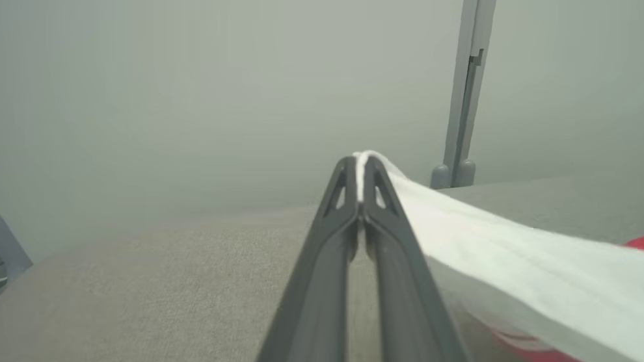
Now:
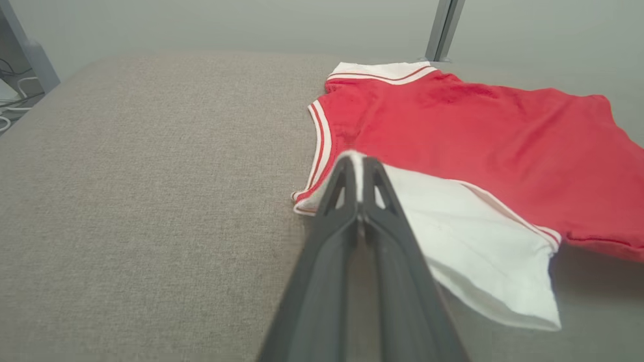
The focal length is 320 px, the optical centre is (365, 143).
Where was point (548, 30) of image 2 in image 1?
[574, 114]
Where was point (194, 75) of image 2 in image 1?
[155, 287]
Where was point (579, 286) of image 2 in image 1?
out of view
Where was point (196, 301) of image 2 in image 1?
out of view
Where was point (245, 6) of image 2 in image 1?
[233, 143]
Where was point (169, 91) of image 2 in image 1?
[113, 332]
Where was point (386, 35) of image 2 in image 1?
[397, 149]
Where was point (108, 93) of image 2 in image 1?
[25, 348]
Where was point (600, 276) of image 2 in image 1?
out of view
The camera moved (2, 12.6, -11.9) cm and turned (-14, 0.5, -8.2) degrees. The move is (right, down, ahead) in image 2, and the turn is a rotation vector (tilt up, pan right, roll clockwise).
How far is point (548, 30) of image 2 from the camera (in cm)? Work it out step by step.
Match in image 1: (574, 114)
Lens distortion: small
Corrected for the turn = (574, 114) rotated by (14, -0.5, 8.2) degrees = (586, 64)
Disparity in x = 586 - 548 = 38 px
Pixels from centre = 586 - 365 = 221 px
Depth = (focal length * move right - pixels from centre * move ahead) / disparity = (320 * 2 - 221 * (-11.9)) / 38 = (640 - (-2629.9)) / 38 = 3269.9 / 38 = 86.0 cm
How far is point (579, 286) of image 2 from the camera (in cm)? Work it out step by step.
Match in image 1: out of view, so can't triangulate
Depth ≈ 26.2 cm
